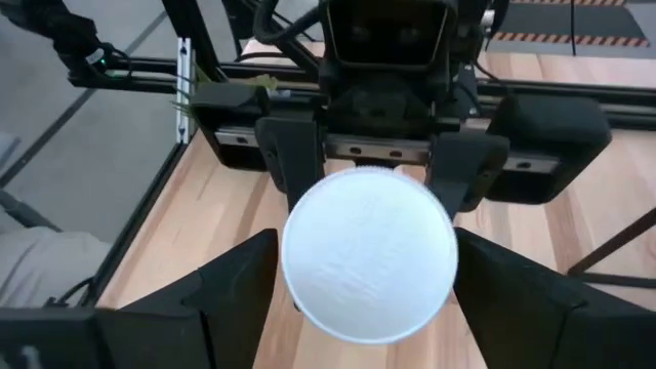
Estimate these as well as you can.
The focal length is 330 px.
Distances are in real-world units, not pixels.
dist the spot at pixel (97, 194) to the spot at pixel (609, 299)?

1.813 m.

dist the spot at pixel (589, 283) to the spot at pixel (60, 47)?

0.811 m.

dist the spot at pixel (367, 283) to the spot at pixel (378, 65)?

0.109 m.

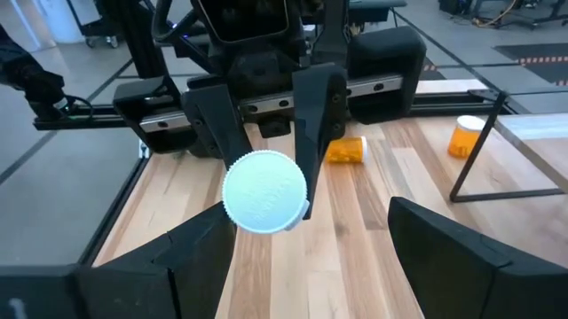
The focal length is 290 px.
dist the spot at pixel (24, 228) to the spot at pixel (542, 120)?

1.995 m.

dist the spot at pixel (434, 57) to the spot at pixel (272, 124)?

3.445 m.

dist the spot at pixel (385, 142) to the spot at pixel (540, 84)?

2.917 m.

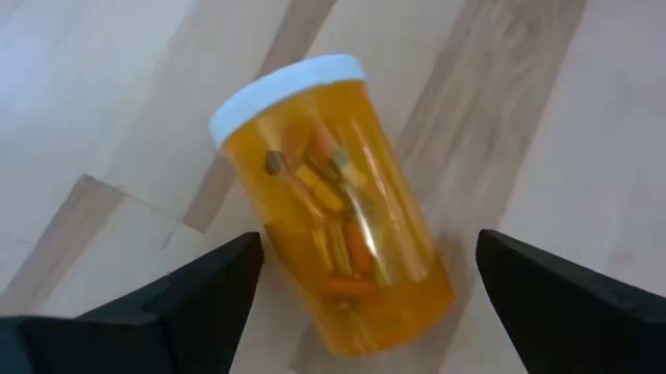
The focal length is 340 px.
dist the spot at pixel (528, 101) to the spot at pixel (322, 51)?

0.079 m.

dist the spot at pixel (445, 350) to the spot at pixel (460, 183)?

0.056 m.

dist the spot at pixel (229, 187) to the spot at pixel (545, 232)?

0.111 m.

